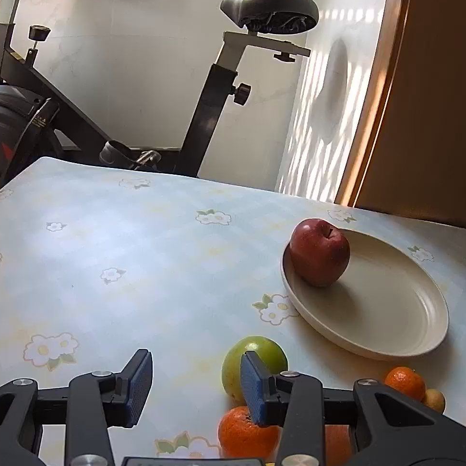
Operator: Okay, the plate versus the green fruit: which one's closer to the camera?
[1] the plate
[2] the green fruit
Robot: [2]
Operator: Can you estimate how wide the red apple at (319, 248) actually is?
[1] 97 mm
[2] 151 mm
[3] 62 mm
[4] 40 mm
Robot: [3]
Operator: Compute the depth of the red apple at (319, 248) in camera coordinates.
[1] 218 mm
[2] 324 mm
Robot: [2]
